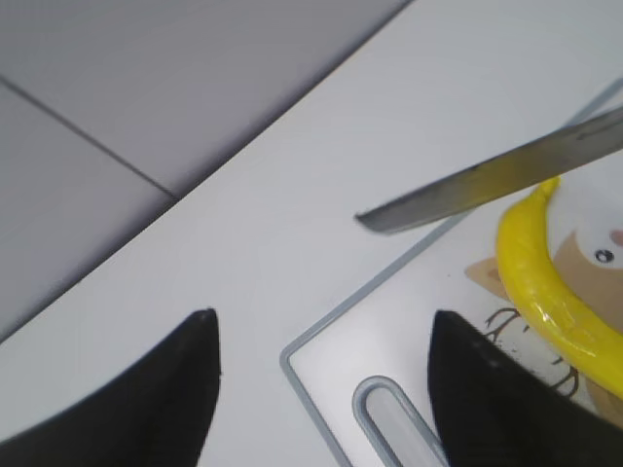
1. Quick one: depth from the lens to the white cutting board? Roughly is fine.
~37cm
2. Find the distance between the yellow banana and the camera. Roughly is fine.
~32cm
